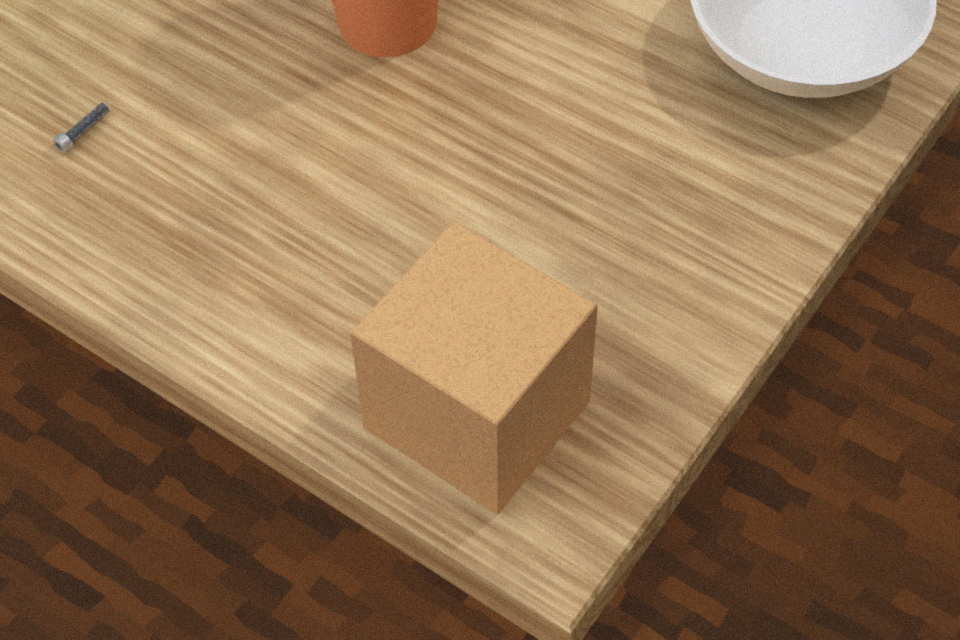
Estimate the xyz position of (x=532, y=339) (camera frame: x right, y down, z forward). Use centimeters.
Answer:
(2.1, 0.8, 67.5)

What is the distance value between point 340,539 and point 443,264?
841mm

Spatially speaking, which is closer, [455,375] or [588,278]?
[455,375]

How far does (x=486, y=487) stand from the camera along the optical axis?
2.310ft

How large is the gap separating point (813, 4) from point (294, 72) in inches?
10.43

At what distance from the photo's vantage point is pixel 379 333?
0.678 m

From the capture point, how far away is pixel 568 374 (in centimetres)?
70.0

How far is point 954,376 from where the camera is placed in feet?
5.203

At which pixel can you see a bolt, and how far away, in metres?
(79, 128), 0.828 metres

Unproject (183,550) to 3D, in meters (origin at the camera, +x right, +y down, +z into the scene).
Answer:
(-0.259, 0.201, 1.497)

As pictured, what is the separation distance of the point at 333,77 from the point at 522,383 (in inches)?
10.03

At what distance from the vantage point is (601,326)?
2.526 feet

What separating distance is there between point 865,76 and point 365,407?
28.3 cm

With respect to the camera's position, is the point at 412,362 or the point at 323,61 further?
the point at 323,61

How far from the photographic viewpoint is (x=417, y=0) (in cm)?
83.0

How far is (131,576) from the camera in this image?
1.484m

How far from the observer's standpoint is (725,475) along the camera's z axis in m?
1.532
